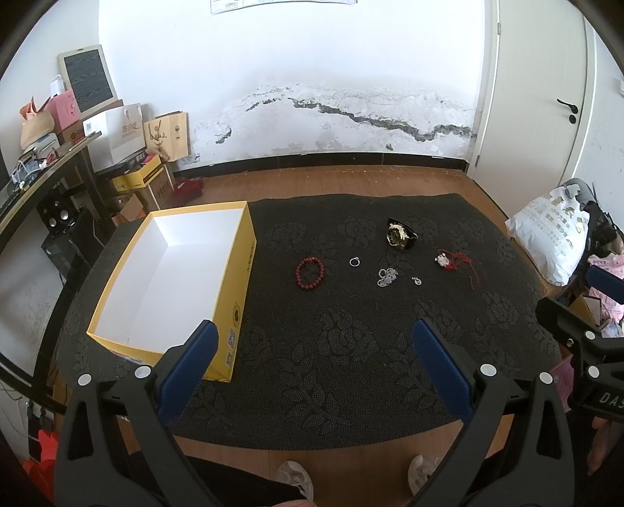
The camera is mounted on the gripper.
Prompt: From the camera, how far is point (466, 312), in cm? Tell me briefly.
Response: The camera is separated from point (466, 312) by 37.3 cm.

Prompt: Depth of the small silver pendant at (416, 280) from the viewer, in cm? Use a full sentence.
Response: In camera coordinates, the small silver pendant at (416, 280) has a depth of 43.1 cm.

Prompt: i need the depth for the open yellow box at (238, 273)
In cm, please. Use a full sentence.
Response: In this image, the depth of the open yellow box at (238, 273) is roughly 37.4 cm.

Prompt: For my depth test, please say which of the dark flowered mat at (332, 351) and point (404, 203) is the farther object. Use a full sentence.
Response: In terms of distance to the camera, between the dark flowered mat at (332, 351) and point (404, 203) the larger belongs to point (404, 203).

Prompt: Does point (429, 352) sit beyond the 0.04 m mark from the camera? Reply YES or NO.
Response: YES

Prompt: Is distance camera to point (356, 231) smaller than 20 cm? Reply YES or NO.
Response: NO

